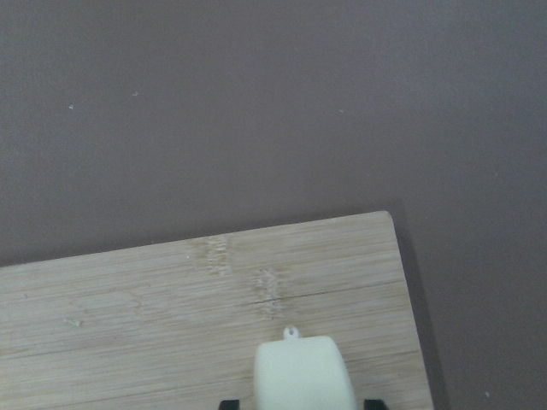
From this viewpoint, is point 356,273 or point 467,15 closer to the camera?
point 356,273

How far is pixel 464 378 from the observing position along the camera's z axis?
0.624 feet

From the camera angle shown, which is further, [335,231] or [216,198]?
[216,198]

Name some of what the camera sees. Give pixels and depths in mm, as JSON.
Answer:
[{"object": "board", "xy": [170, 298], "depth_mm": 182}, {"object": "bun", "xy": [303, 371], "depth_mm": 148}]

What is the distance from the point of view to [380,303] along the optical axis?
18.1 cm

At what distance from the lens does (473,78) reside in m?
0.225

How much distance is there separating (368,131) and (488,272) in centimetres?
9.6

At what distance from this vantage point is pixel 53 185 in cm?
21.2

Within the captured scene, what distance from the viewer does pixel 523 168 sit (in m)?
0.213

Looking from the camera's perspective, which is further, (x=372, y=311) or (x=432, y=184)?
(x=432, y=184)

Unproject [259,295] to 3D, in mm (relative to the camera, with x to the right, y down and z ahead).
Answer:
(-7, 41, 182)

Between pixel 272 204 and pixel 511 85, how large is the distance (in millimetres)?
151

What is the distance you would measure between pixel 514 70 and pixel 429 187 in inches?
3.47

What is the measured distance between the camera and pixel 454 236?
8.08 inches

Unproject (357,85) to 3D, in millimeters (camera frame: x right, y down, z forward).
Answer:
(47, -68, 224)

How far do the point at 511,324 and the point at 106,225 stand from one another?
0.211 m

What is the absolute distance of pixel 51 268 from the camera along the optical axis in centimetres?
18.6

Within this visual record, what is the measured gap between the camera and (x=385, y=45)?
0.229m
